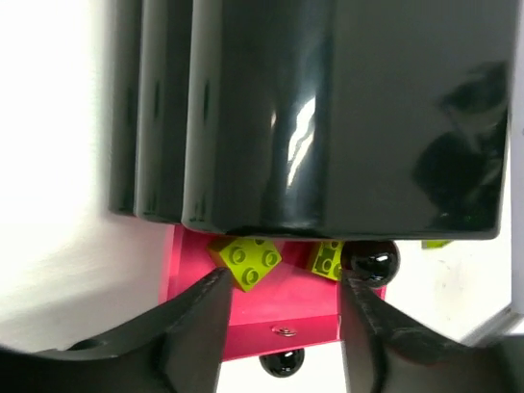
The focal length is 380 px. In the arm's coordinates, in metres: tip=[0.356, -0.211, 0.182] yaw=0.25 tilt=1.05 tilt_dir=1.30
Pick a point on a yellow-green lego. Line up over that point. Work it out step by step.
Yellow-green lego: pixel (251, 259)
Going straight down, the gripper lands at: (192, 261)
Offset right in the image ≈ 0.031 m
Offset up in the image ≈ -0.001 m
Image right, in the arm's axes = (cos(yaw), sin(yaw)) = (cos(0.25), sin(0.25)) = (0.969, 0.247)
Image up, in the arm's axes = (-sin(yaw), cos(yaw)) = (-0.247, 0.969)
Move = offset right · image right + offset up · image up = 0.031 · (0.969, 0.247) + (-0.001) · (-0.247, 0.969) = (0.030, 0.007) m
Goal = tip + move = (0.356, -0.211) + (0.030, 0.007) = (0.386, -0.204) m
Distance to move = √(0.030² + 0.007²) = 0.031 m
Lined up before the move (within 0.02 m)? 0.031 ≥ 0.02, so no
